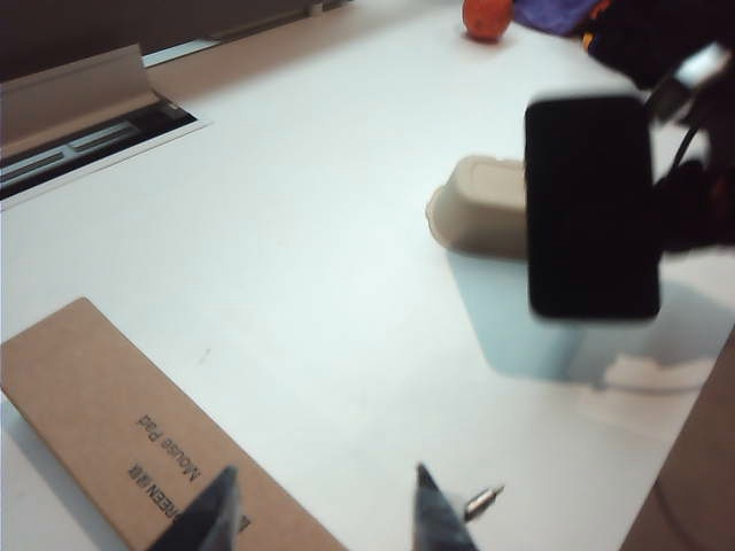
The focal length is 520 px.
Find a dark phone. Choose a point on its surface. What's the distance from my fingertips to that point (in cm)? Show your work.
Where the fingertips would meet: at (326, 485), depth ≈ 9.5 cm
Dark phone: at (593, 241), depth ≈ 34.6 cm
Forward = object depth - fingertip depth = 34.6 - 9.5 = 25.1 cm
Right of the fingertips ≈ 15.2 cm
Down from the fingertips ≈ -6.1 cm
Total distance = √(forward² + right² + down²) = √(25.1² + 15.2² + (-6.1)²) = 30.0 cm
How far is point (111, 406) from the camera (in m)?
0.290
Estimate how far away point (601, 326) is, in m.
0.445
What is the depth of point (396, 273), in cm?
46.9
